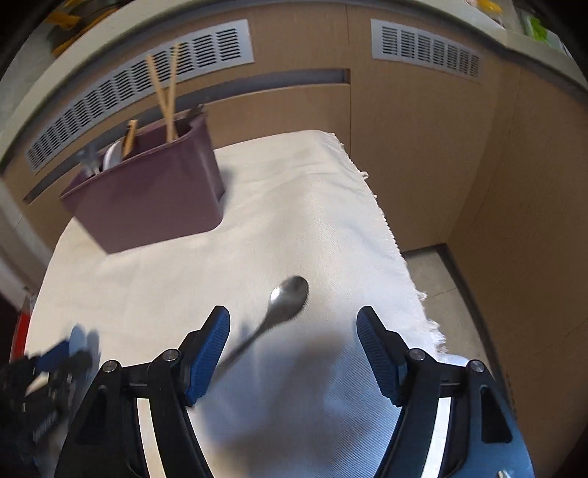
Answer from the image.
(1) Can you tell how far the surface at column 454, row 318 is from the camera?
Solution: About 608 millimeters
(2) Report the depth value at the metal spoon at column 288, row 296.
Solution: About 164 millimeters
(3) When you look at this picture and think about how far things are from the camera, which would you say is nearer, the holder at column 147, row 199 or the surface at column 462, row 150?
Solution: The holder at column 147, row 199
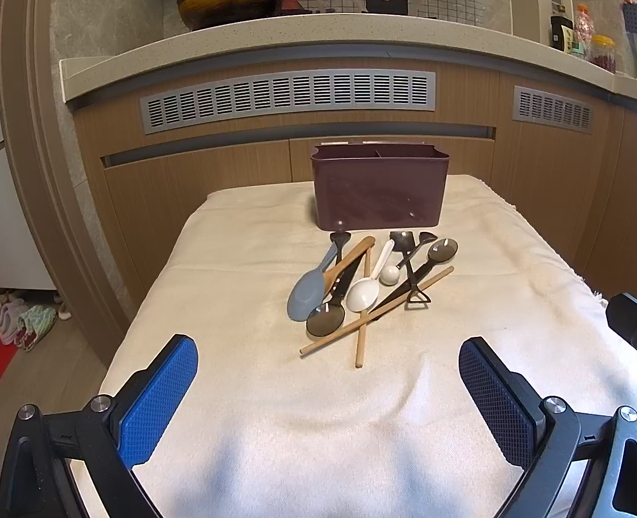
(4) Can you tell how far the surface at column 539, row 54 is from the camera?
Solution: About 415 millimeters
(5) Report the depth value at the maroon divided utensil holder at column 380, row 193.
Solution: About 396 millimeters
(6) When you look at this picture and think about how far things are from the camera, which would you say is nearer, the cream cloth at column 326, row 433 or the dark metal spoon at column 326, row 319?
Solution: The cream cloth
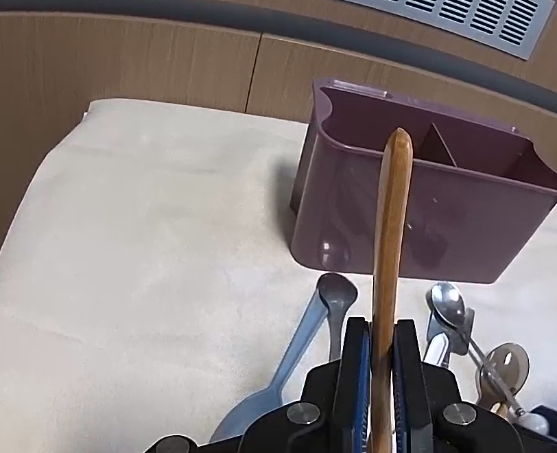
(7) Can you tell how far the surface at column 437, row 293 is from the camera?
Solution: About 298 millimeters
(8) Report the depth value at the purple holder at column 431, row 219.
Solution: About 264 millimeters
(9) When you look at this picture and think about how far things are from the camera, which would you say is nearer, the cloth-covered bench at column 114, row 302 or the wooden spoon at column 390, row 234?
Solution: The wooden spoon
